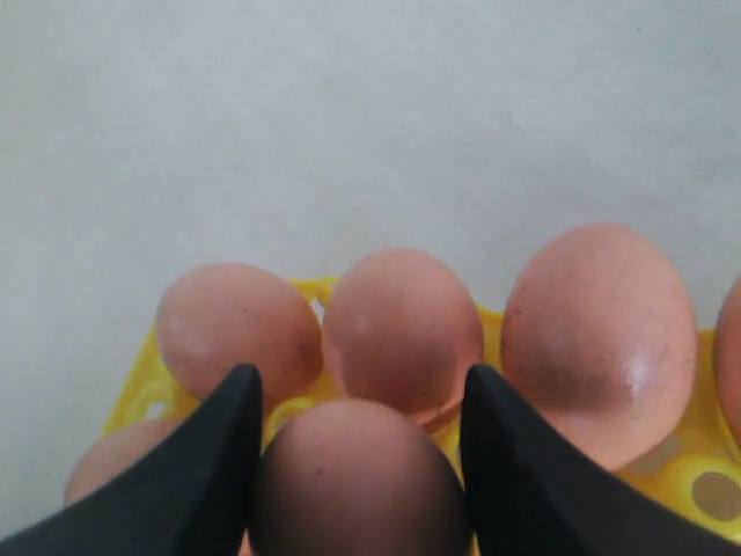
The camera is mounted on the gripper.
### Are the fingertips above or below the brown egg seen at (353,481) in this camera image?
Above.

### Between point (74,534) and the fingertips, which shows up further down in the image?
Point (74,534).

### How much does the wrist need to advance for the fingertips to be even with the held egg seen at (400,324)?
0.02 meters.

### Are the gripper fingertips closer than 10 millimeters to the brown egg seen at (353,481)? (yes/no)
no

